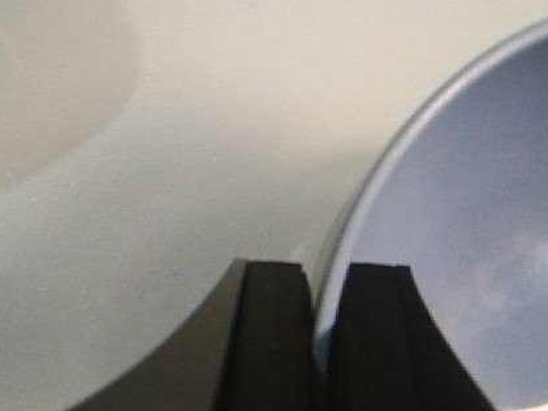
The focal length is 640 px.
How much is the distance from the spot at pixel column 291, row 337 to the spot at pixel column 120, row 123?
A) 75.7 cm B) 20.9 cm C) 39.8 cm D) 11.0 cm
B
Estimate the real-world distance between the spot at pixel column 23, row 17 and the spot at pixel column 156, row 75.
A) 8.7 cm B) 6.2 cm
B
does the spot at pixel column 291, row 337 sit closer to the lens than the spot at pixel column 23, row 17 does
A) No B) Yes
B
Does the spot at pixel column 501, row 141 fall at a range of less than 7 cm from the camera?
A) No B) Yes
A
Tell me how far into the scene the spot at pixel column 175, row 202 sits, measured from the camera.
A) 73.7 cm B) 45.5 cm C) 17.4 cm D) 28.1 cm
D
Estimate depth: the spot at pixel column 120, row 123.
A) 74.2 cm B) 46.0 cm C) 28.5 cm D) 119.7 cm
C
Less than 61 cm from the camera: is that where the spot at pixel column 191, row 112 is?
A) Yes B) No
A
